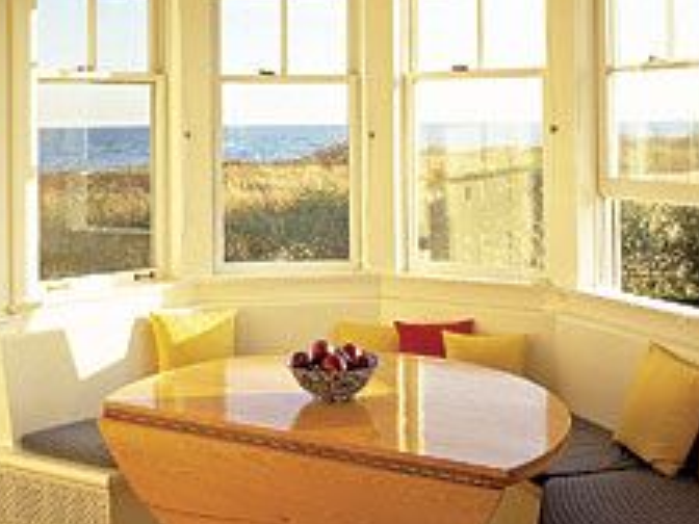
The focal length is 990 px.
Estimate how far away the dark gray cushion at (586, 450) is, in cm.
311.4
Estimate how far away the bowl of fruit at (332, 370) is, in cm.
290.3
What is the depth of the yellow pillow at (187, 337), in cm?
386.9
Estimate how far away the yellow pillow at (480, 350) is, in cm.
368.2
